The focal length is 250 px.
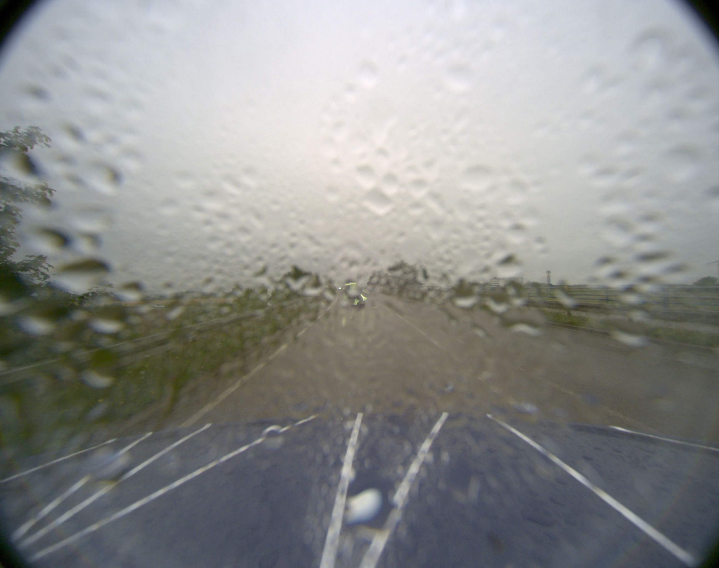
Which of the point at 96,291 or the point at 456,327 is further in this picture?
the point at 456,327

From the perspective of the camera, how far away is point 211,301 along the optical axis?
22810mm

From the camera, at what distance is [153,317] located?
250ft

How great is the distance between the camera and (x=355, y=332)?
340 inches

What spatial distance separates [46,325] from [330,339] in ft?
20.2

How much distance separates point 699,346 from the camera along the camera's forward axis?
566 cm

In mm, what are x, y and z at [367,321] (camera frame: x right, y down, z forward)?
(284, 1526, 11301)

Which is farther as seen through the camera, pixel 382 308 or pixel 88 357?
pixel 382 308

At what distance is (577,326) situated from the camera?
8.49 metres

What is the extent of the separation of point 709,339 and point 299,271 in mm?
34752

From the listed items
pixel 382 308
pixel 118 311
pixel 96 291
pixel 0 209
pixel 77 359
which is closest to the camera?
pixel 0 209

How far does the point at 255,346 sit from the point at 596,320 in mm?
11332

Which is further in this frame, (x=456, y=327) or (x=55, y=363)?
(x=456, y=327)

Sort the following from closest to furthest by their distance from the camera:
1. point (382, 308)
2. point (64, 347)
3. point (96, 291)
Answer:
1. point (96, 291)
2. point (64, 347)
3. point (382, 308)

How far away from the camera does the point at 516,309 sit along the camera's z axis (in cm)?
1267

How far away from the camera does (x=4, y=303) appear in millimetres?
5487

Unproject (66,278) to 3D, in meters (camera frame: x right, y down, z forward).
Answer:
(-6.86, -0.20, 5.89)

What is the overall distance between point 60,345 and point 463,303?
1923 cm

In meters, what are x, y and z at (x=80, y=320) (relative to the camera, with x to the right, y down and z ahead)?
(-6.45, 0.78, 5.81)

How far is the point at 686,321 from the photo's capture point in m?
6.14

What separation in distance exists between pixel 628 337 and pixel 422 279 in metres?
40.8

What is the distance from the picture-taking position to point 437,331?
8525 mm

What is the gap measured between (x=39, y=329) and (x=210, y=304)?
1957 centimetres
